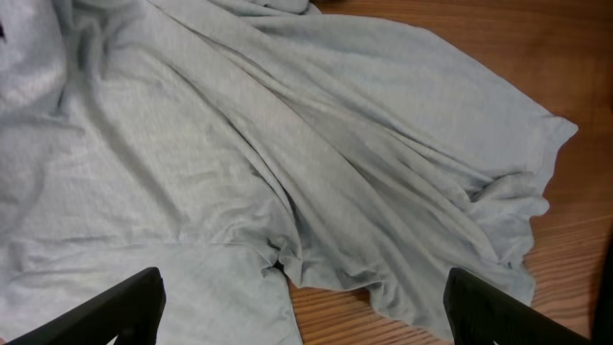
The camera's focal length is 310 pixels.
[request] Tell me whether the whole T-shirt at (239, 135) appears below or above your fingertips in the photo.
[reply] above
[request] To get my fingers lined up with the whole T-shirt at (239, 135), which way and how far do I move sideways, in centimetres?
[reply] 5.8 centimetres to the left
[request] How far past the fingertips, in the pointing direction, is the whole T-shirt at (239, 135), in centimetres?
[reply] 18.6 centimetres
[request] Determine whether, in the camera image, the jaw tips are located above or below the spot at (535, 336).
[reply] above
